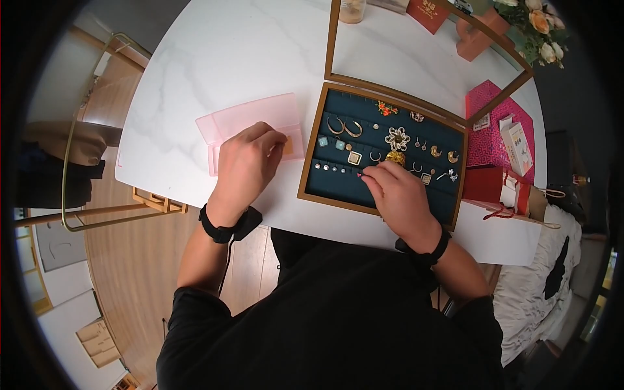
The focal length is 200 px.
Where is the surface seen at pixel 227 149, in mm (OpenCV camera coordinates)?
(-125, -71, 250)

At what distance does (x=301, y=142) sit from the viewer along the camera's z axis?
39.4cm

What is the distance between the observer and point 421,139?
14.44 inches

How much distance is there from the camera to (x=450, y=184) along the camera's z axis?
0.369m

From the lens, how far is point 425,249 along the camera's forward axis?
0.284 metres

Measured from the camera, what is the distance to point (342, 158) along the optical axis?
1.241 ft

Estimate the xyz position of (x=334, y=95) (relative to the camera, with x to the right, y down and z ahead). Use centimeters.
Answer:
(3.3, -21.5, 36.5)

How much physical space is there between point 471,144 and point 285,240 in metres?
0.522

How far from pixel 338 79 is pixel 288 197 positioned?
264mm

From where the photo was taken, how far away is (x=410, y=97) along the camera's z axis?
0.357 meters

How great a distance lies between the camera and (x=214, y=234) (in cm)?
27.1

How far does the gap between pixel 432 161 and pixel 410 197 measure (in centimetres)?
17.9

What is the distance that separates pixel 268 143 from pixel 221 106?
0.804ft

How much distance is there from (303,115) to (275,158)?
147 millimetres

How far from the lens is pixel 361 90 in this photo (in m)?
0.363

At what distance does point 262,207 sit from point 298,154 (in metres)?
0.133

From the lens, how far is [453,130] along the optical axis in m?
0.361

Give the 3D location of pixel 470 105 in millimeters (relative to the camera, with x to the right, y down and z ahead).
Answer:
(388, -245, 352)
